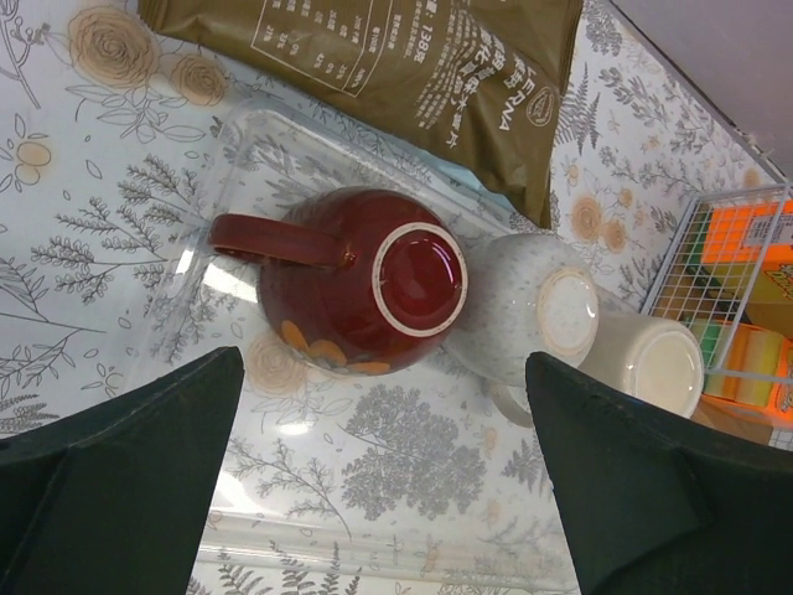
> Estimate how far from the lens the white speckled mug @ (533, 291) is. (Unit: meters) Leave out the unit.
0.269
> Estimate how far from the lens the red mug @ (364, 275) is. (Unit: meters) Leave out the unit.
0.222
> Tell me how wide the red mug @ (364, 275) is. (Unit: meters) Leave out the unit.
0.111
